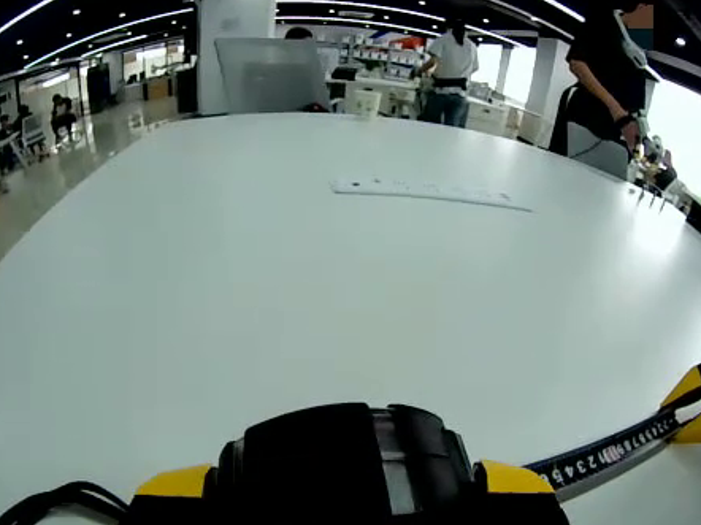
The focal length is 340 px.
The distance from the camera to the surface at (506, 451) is 15.5 cm.
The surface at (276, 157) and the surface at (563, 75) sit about 623.6 cm from each other.
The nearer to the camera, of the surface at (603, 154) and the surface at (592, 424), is the surface at (592, 424).
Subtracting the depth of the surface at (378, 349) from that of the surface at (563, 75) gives 408.8 cm.
